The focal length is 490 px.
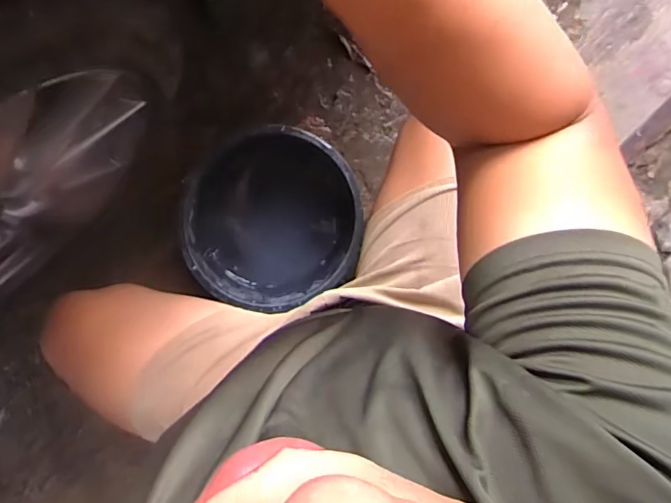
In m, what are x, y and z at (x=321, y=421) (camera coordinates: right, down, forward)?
(-0.008, 0.095, 0.276)

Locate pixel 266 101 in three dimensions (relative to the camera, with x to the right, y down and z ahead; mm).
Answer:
(-126, -274, 900)

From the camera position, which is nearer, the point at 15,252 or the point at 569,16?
the point at 15,252

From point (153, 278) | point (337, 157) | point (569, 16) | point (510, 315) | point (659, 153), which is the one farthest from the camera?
point (659, 153)

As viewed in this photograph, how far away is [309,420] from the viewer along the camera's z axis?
279 mm

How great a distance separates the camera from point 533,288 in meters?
0.248

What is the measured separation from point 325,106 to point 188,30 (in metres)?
0.269

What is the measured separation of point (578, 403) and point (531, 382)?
0.069 feet

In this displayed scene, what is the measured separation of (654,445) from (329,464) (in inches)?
6.39

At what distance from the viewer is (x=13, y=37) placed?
36.5 centimetres

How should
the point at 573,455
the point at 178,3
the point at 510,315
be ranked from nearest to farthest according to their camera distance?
the point at 573,455
the point at 510,315
the point at 178,3

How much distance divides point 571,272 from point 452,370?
0.081 m

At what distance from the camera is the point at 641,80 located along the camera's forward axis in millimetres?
1015

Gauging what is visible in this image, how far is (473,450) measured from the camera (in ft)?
0.737

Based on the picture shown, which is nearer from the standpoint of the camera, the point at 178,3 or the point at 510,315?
the point at 510,315

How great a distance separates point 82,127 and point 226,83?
0.320m

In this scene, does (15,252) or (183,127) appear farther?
(183,127)

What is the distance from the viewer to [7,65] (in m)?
0.372

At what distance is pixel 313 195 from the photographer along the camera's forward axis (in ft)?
2.877

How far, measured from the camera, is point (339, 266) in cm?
74.9

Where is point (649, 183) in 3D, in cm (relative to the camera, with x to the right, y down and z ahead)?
(68.6, -14.8, 107.5)

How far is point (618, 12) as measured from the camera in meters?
0.978

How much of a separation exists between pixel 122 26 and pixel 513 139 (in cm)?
38.0
